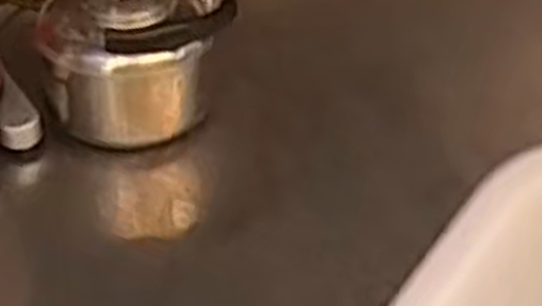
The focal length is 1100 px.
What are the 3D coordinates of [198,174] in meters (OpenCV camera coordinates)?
(-0.066, 0.019, 1.000)

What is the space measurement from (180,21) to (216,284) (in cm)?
24.7

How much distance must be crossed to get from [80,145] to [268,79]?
206 mm

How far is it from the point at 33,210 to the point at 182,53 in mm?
192

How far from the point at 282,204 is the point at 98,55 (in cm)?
20.8

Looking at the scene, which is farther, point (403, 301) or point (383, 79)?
point (383, 79)

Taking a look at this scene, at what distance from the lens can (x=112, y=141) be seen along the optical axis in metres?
1.001

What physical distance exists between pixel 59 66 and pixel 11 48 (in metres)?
0.267

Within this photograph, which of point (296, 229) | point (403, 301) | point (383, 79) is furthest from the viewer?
point (383, 79)

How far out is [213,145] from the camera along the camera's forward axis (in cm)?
102.7

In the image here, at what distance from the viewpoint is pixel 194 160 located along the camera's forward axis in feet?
3.315

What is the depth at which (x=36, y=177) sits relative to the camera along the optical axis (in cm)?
99.0

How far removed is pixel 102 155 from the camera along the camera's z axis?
3.311ft

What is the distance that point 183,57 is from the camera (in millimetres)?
972

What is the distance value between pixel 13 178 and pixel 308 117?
28.9cm

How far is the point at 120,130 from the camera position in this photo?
995 millimetres

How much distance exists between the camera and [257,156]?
103.5 cm

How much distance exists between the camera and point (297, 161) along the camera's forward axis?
3.064ft

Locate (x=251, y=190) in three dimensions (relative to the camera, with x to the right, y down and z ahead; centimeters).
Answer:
(-1.8, 3.5, 100.8)

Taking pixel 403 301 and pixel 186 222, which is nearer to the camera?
pixel 403 301

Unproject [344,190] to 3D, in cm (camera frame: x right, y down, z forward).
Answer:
(6.1, 3.2, 93.2)

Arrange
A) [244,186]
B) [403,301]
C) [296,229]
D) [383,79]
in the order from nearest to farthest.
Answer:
[403,301], [296,229], [244,186], [383,79]

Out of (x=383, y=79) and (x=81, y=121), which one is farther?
(x=383, y=79)
